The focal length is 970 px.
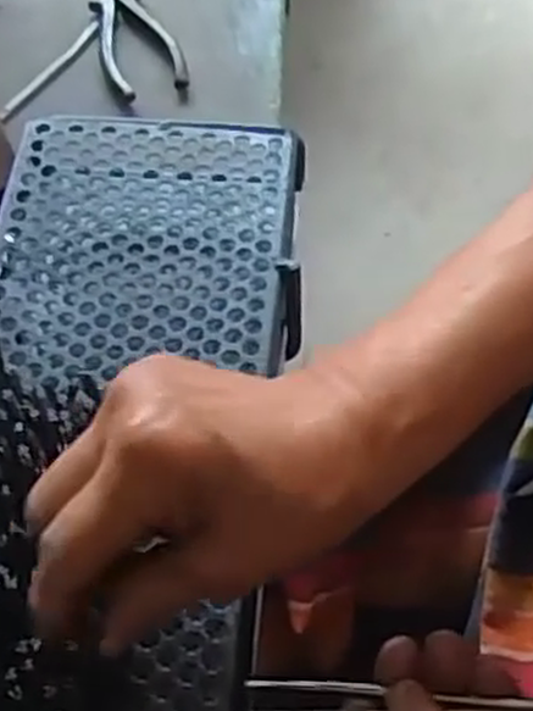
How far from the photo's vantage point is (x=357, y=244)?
1.258m

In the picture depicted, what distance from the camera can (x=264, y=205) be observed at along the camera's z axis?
1.616 ft

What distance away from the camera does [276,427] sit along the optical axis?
297mm

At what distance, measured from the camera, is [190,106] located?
25.08 inches

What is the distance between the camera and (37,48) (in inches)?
26.19

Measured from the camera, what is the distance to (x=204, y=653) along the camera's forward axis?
36.6 centimetres

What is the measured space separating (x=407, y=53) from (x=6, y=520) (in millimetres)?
1177

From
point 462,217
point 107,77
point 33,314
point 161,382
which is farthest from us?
point 462,217

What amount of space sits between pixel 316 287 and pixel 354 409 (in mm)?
906

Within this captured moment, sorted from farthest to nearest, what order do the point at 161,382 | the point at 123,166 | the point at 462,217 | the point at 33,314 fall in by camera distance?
the point at 462,217 > the point at 123,166 > the point at 33,314 > the point at 161,382

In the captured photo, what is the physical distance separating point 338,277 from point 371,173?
0.179 metres

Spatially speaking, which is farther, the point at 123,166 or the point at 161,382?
the point at 123,166

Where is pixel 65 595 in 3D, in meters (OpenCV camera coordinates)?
(-0.061, 0.073, 0.290)

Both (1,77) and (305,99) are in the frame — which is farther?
(305,99)

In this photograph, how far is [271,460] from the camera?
0.945 ft

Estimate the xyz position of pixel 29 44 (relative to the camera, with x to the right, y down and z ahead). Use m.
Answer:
(-0.160, -0.210, 0.668)

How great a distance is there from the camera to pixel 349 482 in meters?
0.297

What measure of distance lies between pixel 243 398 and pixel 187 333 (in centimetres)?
15.3

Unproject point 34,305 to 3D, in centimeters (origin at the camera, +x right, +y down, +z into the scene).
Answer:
(-10.9, -2.3, 45.9)

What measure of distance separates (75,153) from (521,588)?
0.308 metres

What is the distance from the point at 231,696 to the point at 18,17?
510 millimetres

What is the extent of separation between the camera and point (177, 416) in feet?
0.916
